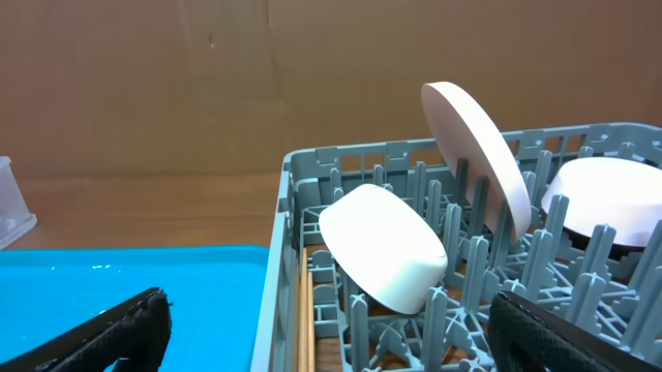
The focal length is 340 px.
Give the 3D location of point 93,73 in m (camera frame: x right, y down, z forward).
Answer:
(-0.421, -0.199, 0.597)

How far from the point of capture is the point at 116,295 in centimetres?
36.7

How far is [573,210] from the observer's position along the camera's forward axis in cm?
33.2

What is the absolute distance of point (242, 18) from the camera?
535 mm

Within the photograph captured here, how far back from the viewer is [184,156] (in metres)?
0.65

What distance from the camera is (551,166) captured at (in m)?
0.47

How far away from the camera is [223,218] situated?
50.7 centimetres

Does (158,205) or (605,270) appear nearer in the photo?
(605,270)

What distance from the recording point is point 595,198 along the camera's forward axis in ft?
1.05

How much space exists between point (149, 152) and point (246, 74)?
26.0 centimetres

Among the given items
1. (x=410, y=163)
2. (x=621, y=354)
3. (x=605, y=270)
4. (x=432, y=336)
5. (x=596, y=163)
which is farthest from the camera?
(x=410, y=163)

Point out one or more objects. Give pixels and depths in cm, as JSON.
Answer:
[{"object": "chopsticks", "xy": [308, 320], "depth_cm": 28.6}]

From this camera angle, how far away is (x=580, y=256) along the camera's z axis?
0.35 m

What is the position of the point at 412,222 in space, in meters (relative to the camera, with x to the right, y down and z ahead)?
(0.071, 0.032, 0.285)

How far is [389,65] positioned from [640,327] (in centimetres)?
44.6

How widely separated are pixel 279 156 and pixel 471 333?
1.483 ft

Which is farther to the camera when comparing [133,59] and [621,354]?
[133,59]

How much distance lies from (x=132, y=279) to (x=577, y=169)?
1.680ft
